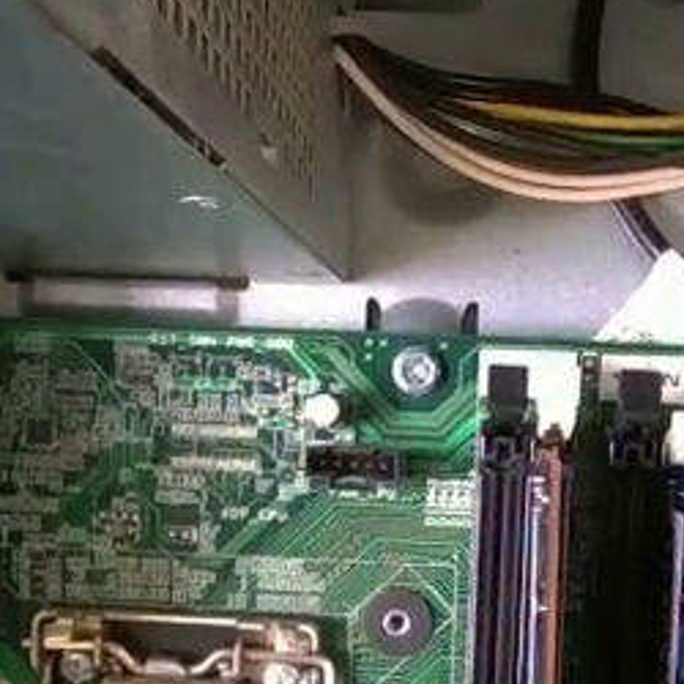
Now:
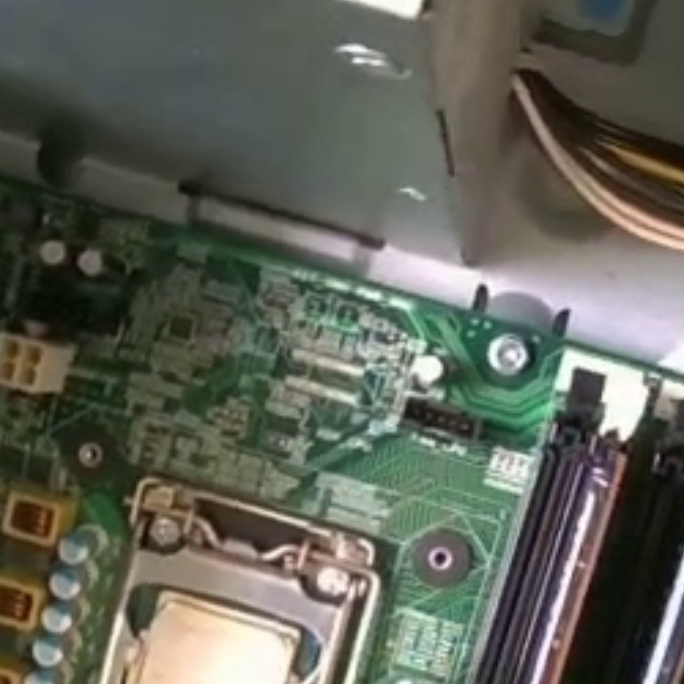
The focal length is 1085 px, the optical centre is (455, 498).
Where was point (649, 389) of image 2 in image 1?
[584, 371]
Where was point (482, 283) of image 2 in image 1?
[371, 297]
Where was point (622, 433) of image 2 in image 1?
[564, 429]
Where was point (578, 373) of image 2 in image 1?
[494, 372]
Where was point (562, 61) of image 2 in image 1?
[393, 23]
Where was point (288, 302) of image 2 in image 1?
[153, 373]
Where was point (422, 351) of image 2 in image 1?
[315, 391]
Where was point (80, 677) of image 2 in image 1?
out of view
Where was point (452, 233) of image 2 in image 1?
[299, 245]
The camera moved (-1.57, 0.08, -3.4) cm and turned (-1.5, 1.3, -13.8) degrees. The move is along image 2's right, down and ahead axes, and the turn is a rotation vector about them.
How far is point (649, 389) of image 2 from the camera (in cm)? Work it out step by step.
In image 1: (584, 371)
Lens distortion: small
Without the rotation = (584, 371) rotated by (1.5, -1.3, 13.8) degrees = (590, 374)
Shift in x = 590 - 649 = -59 px
Pixels from centre = 590 - 455 = 135 px
Depth = (focal length × move right - pixels from centre × move ahead) / shift = (1085 × (-1.57) - 135 × (-3.4)) / (-59) = (-1703.45 - (-459)) / (-59) = -1244.45 / (-59) = 21.1 cm
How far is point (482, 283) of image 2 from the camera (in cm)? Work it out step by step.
In image 1: (371, 297)
Lens distortion: small
Without the rotation = (371, 297) rotated by (1.5, -1.3, 13.8) degrees = (400, 250)
Shift in x = 400 - 482 = -82 px
Pixels from centre = 400 - 455 = -55 px
Depth = (focal length × move right - pixels from centre × move ahead) / shift = (1085 × (-1.57) - (-55) × (-3.4)) / (-82) = (-1703.45 - 187) / (-82) = -1890.45 / (-82) = 23.1 cm
